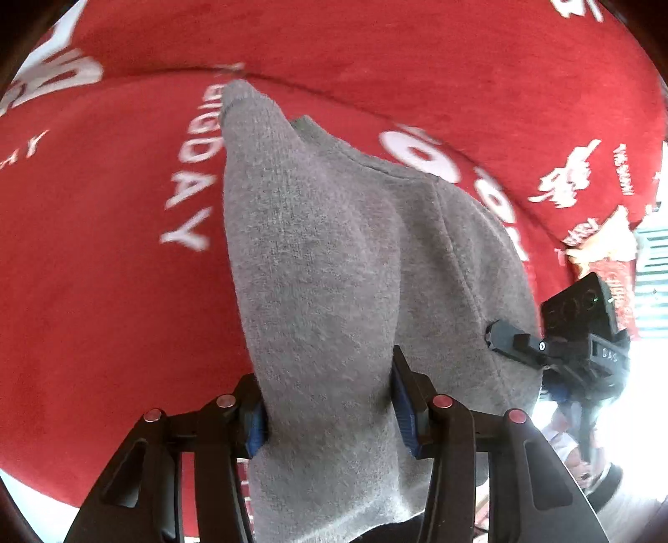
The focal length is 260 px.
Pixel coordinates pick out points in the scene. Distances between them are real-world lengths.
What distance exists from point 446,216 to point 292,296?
11.2cm

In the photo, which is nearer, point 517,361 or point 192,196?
point 517,361

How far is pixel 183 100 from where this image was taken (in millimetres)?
183

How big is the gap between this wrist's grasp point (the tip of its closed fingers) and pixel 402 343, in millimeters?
38

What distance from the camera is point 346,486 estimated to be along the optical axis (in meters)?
0.078

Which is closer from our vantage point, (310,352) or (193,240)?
(310,352)

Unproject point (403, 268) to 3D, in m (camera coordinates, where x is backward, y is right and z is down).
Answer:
(-0.145, 0.039, -0.008)

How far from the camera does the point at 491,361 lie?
0.448ft

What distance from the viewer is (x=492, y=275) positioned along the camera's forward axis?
14.9 centimetres

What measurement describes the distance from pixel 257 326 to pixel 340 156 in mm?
135

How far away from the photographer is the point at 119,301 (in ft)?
0.471

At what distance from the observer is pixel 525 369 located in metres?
0.142

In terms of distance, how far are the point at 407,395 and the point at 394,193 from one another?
4.79 inches

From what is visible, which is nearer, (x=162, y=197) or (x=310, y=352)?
(x=310, y=352)

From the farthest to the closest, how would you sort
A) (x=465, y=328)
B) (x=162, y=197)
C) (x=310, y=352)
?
(x=162, y=197)
(x=465, y=328)
(x=310, y=352)

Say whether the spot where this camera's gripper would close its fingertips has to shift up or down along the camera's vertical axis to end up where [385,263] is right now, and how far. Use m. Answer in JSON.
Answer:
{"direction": "up", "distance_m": 0.045}

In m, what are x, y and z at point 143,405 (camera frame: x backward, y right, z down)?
(-0.139, -0.148, 0.094)

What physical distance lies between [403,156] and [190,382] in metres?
0.338

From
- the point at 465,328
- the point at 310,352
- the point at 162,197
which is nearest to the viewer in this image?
the point at 310,352

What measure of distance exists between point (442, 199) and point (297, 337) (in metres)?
0.125

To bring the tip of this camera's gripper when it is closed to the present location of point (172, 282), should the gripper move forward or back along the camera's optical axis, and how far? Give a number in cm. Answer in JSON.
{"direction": "forward", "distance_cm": 3.4}

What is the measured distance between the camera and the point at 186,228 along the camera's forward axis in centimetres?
17.5

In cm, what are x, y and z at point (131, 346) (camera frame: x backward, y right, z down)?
(-14.3, -15.3, 4.8)

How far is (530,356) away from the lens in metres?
0.141

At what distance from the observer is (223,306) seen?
181 mm

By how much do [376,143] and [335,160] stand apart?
0.501 feet

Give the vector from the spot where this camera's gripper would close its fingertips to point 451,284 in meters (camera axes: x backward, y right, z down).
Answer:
(-0.010, 0.067, -0.034)
